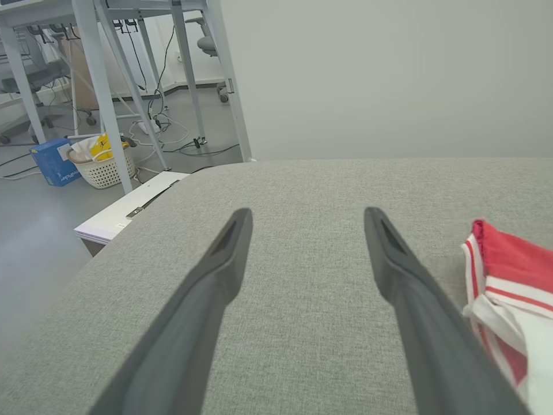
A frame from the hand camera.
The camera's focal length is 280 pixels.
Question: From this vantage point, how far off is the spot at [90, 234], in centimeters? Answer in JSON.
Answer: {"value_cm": 77.0}

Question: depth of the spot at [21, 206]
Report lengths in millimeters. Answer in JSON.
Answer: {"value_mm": 1459}

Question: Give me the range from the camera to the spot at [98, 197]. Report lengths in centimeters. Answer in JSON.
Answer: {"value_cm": 137.6}

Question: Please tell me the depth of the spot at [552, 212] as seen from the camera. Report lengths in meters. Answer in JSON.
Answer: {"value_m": 0.265}

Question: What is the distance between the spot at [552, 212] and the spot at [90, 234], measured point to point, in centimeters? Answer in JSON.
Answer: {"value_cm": 93.1}

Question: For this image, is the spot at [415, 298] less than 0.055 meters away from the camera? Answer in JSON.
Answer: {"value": false}

